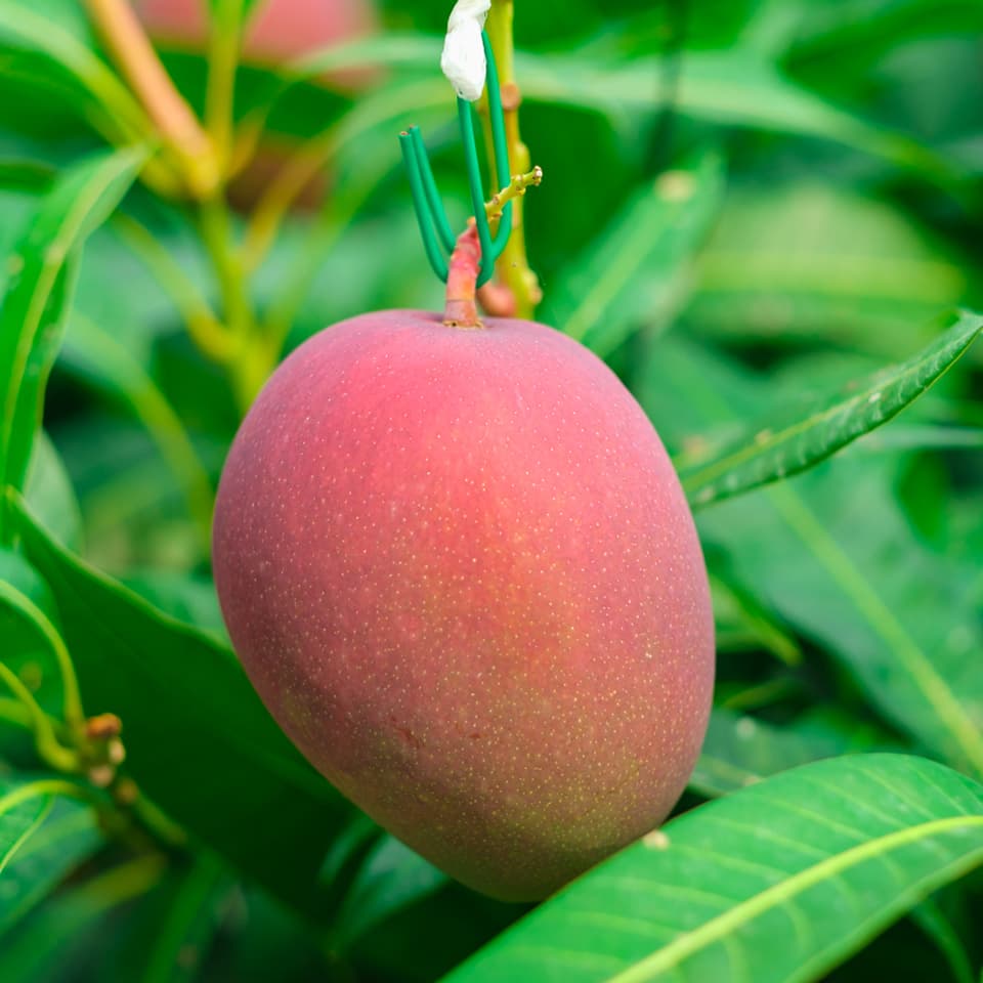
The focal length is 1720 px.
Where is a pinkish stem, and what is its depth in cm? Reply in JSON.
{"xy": [464, 282], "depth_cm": 33.1}
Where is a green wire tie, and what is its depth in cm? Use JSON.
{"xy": [430, 193], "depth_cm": 33.1}
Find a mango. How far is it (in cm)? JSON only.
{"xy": [468, 590], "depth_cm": 29.6}
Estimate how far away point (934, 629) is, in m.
0.46
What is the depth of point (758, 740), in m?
0.40
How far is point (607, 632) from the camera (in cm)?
30.5
